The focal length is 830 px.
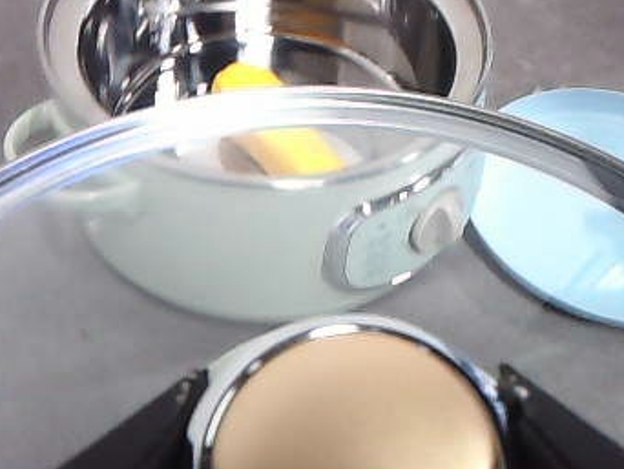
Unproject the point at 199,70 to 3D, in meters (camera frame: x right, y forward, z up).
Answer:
(-0.072, 0.533, 0.105)

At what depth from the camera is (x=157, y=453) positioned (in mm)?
102

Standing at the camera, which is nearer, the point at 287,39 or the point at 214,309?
the point at 214,309

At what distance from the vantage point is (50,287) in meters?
0.50

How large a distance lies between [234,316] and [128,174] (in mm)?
107

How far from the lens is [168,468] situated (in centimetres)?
10.5

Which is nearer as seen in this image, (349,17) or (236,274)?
(236,274)

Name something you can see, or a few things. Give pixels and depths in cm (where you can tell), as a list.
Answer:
- clear glass lid (30, 300)
- steamer (210, 238): 39.9 cm

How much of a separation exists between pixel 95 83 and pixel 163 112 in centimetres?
28.0

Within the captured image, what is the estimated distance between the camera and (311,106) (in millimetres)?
185

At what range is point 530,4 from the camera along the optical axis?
680 millimetres

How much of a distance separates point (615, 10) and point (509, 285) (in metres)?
0.31

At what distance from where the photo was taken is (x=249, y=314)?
1.459 feet

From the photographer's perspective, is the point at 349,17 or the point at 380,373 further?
the point at 349,17

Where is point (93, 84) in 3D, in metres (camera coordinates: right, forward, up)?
(-0.115, 0.444, 0.079)

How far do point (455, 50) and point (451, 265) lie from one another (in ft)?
0.44

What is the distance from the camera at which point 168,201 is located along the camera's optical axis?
0.39 metres

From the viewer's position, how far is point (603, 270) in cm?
50.7
